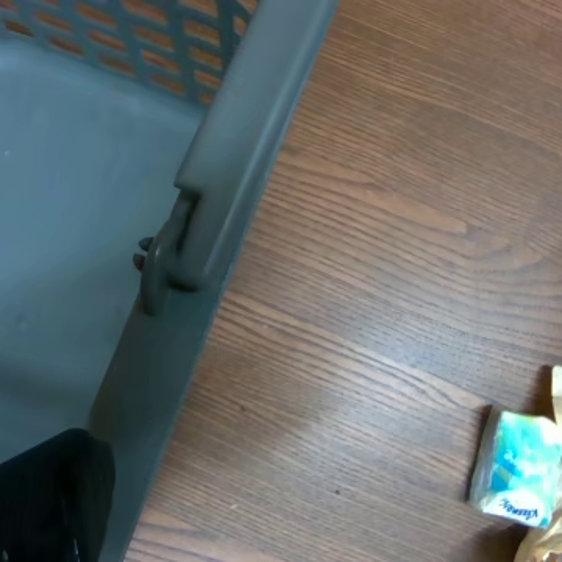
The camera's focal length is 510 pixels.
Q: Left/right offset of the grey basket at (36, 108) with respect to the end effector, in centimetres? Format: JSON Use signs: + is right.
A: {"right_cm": -21.4}
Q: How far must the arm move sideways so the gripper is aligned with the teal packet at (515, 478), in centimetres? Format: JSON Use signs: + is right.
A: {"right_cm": 11.8}
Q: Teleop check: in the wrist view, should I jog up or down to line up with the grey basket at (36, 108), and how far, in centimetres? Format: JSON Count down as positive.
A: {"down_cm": -2.7}
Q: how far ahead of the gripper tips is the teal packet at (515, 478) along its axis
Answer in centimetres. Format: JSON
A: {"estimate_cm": 18.4}
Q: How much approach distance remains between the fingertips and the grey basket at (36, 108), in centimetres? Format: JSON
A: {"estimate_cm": 29.5}
